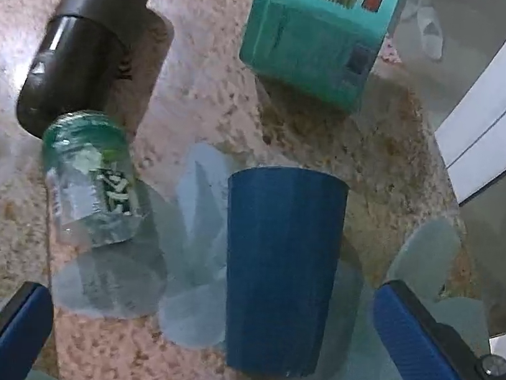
Turn this photo 90° to the right: does the blue cup end up below or above the black cylinder at (99, 21)?
1. above
2. below

2. below

With image rows numbered from the top starting at zero, is the row number of the blue cup larger than that of the black cylinder at (99, 21)?
1. no
2. yes

2. yes

With the origin at the blue cup and x increasing to the right in the image, is the black cylinder at (99, 21)'s x coordinate positive or negative?
1. negative
2. positive

1. negative

